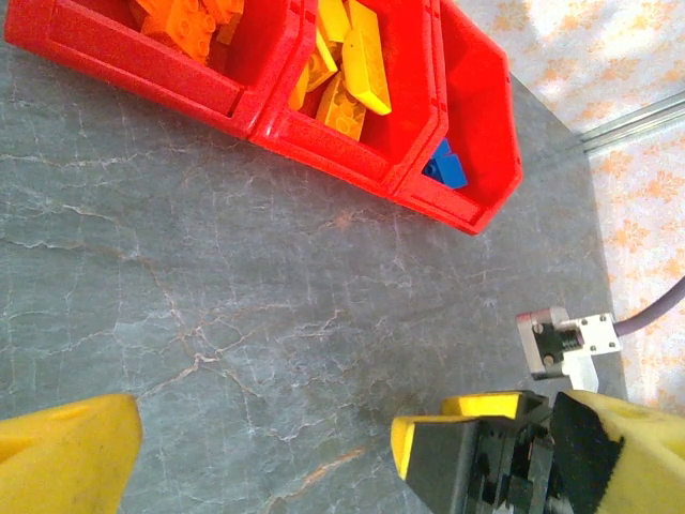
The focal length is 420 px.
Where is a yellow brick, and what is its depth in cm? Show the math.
Position in the image: (340, 112)
Edge pixels: (324, 94), (364, 114)
Size in the image = √((364 - 324)² + (114 - 94)²) = 45 px
True size ≈ 3.5 cm
Distance = focal length · true size / size in the image = 420 · 3.5 / 45 = 32.7 cm
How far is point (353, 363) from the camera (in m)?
0.30
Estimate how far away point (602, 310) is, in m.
0.65
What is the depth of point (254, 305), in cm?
26.3
